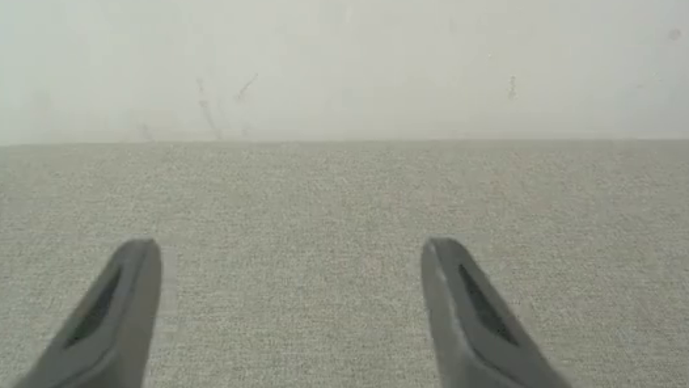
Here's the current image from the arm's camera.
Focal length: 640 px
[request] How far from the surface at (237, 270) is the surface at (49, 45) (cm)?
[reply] 32.9 cm
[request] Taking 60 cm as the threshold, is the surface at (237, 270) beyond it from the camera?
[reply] no
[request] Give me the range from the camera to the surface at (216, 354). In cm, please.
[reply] 27.4 cm
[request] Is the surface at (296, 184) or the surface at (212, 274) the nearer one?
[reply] the surface at (212, 274)
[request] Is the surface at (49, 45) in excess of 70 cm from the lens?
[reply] no
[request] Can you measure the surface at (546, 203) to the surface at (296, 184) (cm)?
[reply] 15.0 cm
